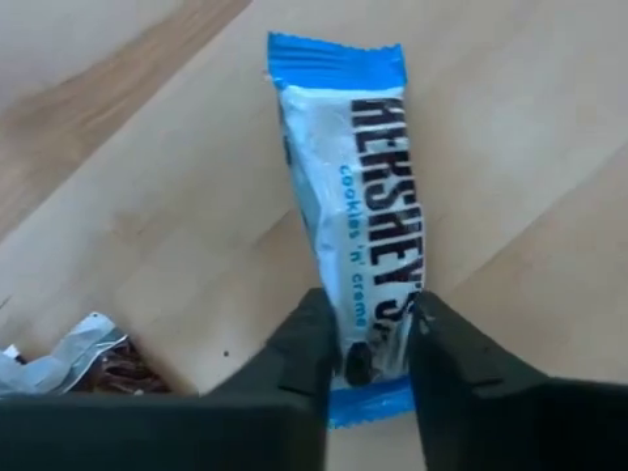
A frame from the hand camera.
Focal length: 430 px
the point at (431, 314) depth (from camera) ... 3 in
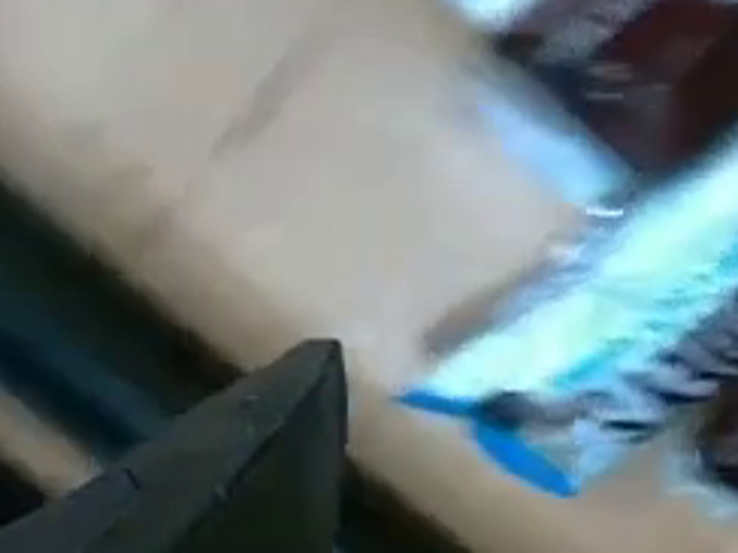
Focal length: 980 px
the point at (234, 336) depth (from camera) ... 7 in
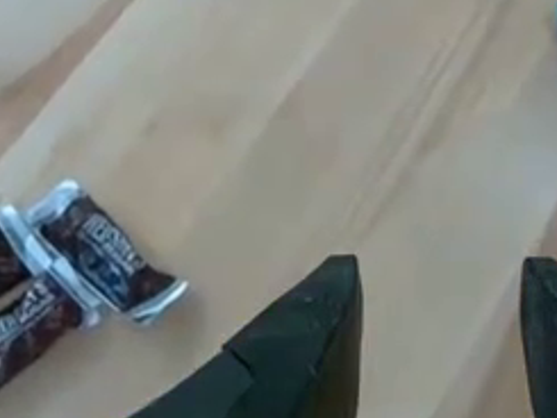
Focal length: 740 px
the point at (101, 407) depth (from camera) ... 13 in
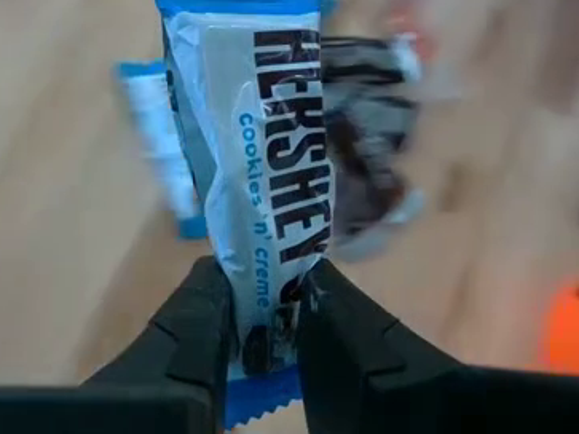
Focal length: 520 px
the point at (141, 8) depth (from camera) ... 10 in
